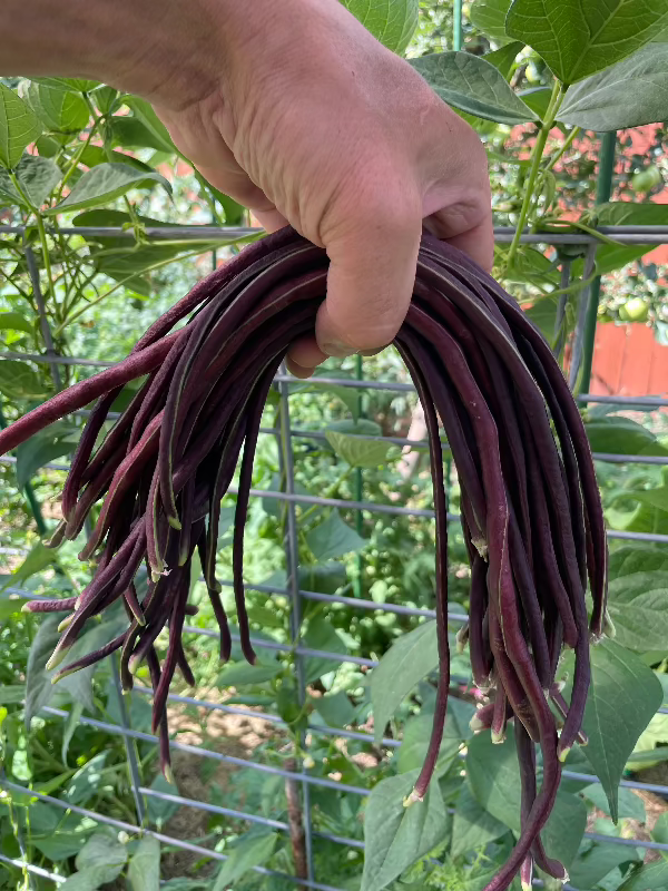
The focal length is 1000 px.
When you look at this photo, can you tell me which of the two, the plant stem @ <534, 169> or the green metal stake @ <596, 283>, is positioned farther away from the camera that took it?
the green metal stake

